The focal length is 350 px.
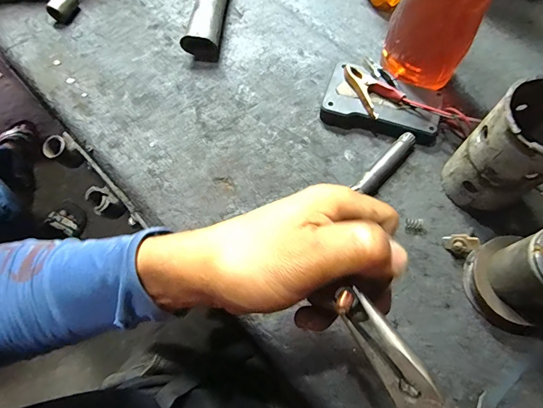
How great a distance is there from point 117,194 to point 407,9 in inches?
12.97

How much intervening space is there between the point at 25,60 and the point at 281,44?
299 mm

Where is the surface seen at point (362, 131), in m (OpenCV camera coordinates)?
(0.095, -0.075, 0.365)

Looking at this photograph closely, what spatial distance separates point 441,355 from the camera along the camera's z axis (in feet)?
0.915

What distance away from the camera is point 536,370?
0.884ft

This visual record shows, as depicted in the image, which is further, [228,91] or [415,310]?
[228,91]

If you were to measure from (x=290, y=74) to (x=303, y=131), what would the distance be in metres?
0.080

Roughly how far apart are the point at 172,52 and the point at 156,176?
0.170 meters

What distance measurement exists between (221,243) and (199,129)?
225 mm

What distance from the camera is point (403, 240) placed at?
31.9 cm

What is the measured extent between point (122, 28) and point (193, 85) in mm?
136

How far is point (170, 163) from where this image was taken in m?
0.359

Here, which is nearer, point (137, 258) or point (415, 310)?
point (137, 258)

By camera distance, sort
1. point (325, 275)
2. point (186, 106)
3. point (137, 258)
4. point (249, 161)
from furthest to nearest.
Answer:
point (186, 106), point (249, 161), point (137, 258), point (325, 275)

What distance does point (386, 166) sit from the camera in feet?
1.097

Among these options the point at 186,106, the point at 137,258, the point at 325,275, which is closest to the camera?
the point at 325,275

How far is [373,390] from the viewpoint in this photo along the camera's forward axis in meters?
0.264

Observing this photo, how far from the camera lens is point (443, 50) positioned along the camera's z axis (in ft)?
1.069

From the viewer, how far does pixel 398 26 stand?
13.37 inches

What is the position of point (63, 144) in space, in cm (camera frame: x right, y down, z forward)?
(-22.1, -6.2, 38.4)

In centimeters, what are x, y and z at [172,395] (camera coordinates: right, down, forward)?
(-11.5, 22.3, 41.0)

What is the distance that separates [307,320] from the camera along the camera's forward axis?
0.215 m
